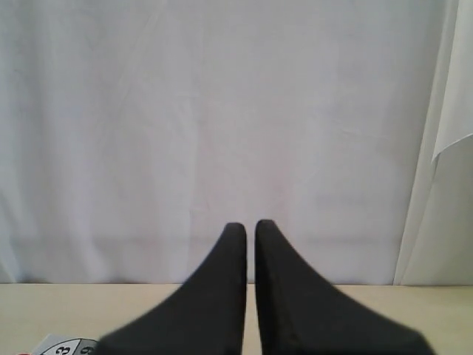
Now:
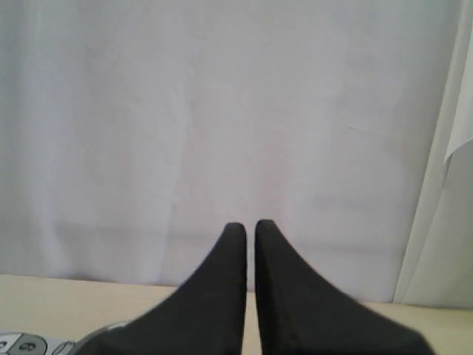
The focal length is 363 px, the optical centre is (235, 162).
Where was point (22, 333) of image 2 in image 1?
[80, 339]
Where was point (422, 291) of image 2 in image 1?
[418, 273]
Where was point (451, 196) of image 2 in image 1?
[441, 189]
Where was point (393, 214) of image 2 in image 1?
[389, 208]
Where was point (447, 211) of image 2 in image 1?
[438, 202]
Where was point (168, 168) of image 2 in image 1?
[184, 183]
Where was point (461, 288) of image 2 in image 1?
[454, 268]
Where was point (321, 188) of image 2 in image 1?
[322, 190]
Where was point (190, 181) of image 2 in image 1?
[204, 193]
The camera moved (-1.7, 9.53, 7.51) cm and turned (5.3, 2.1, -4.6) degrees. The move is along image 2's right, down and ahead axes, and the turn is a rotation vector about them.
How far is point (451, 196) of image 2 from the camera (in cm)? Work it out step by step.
Same point in image 1: (441, 189)
Lens distortion: small
Corrected for the turn = (441, 189) rotated by (-5.3, -2.1, 4.6) degrees = (422, 238)
Parallax in y = 238 − 196 = 42 px
Pixels from centre = 238 − 162 = 76 px
Depth = (focal length × move down − pixels from centre × move ahead) / parallax = (363 × 9.53 − 76 × 7.51) / 42 = (3459.39 − 570.76) / 42 = 2888.63 / 42 = 68.8 cm
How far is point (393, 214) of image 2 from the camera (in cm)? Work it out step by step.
Same point in image 1: (389, 208)
Lens distortion: small
Corrected for the turn = (389, 208) rotated by (-5.3, -2.1, 4.6) degrees = (371, 253)
Parallax in y = 253 − 214 = 39 px
Pixels from centre = 253 − 162 = 91 px
Depth = (focal length × move down − pixels from centre × move ahead) / parallax = (363 × 9.53 − 91 × 7.51) / 39 = (3459.39 − 683.41) / 39 = 2775.98 / 39 = 71.2 cm
